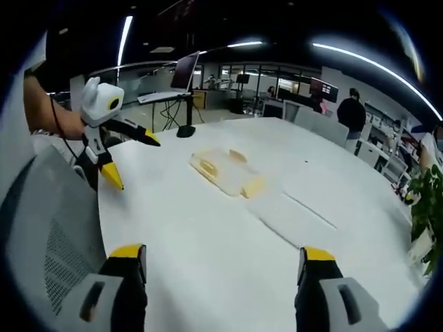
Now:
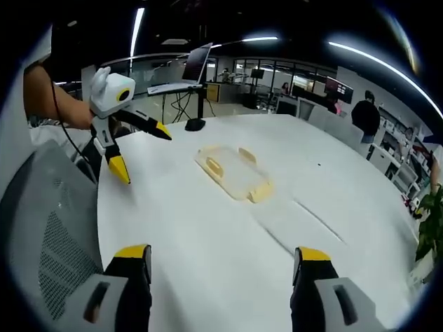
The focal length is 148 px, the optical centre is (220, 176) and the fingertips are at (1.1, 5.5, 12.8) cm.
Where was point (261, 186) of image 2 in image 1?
[253, 183]
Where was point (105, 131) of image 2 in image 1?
[97, 139]
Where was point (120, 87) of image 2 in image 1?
[110, 96]
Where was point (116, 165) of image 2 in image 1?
[109, 172]
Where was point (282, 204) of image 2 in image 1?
[274, 198]
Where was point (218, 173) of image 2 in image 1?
[212, 173]
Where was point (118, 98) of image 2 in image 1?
[108, 107]
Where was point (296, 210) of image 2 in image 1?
[288, 202]
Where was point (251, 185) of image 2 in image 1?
[244, 182]
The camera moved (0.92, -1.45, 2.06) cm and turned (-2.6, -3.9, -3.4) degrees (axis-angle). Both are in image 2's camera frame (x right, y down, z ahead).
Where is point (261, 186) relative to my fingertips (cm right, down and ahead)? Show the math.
Same point in image 1: (253, 183)
Lens distortion: small
Corrected for the turn = (253, 183) rotated by (2.6, 3.9, 3.4) degrees = (263, 179)
Disparity in y = 179 − 186 = -7 px, too small to triangulate
Depth by eye ≈ 28.3 cm
Right of the camera ≈ 8.0 cm
Down from the camera ≈ 1.9 cm
Offset = (right, down, depth) − fingertips = (8.0, 1.9, 28.3) − (1.1, 5.5, 12.8) = (6.9, -3.6, 15.5) cm
Would closing now pinch that exact spot? no
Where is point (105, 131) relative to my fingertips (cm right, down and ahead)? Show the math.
Same point in image 1: (97, 139)
Lens distortion: too large to triangulate
Depth by eye ≈ 18.7 cm
Right of the camera ≈ -19.6 cm
Down from the camera ≈ -7.7 cm
Offset = (right, down, depth) − fingertips = (-19.6, -7.7, 18.7) − (1.1, 5.5, 12.8) = (-20.7, -13.2, 5.9) cm
Would closing now pinch that exact spot? no
